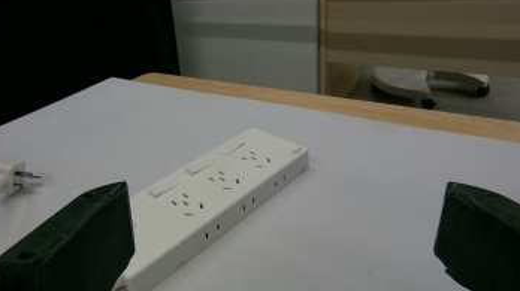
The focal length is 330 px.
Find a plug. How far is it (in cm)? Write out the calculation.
Pixel: (17, 179)
Opposite edges: (17, 161), (17, 190)
Size in the image = 190 - 161 = 29 px
Real size: about 3.3 cm
Distance = focal length * real size / size in the image = 330 * 3.3 / 29 = 37.6 cm
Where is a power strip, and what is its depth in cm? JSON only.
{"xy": [189, 208], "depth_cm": 28.4}
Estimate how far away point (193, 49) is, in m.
1.846
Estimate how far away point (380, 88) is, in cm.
194.7
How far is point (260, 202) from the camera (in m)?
0.311
